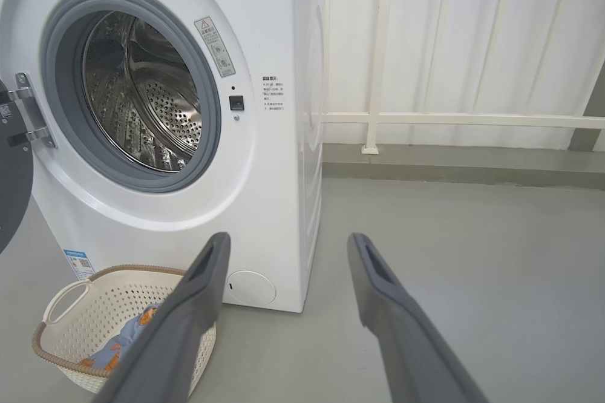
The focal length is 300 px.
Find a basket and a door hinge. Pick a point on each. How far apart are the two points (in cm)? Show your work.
Basket: at (127, 286), depth ≈ 61.4 cm
Door hinge: at (22, 95), depth ≈ 48.5 cm
Gap across the image ≈ 37.0 cm
Depth gap = 61.4 − 48.5 = 12.9 cm
Straight-line distance = √(gap across the image² + depth gap²) = √(37.0² + 12.9²) = 39.2 cm
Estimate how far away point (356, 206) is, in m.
1.006
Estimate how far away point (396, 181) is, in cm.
114.9
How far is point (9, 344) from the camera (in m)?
0.603
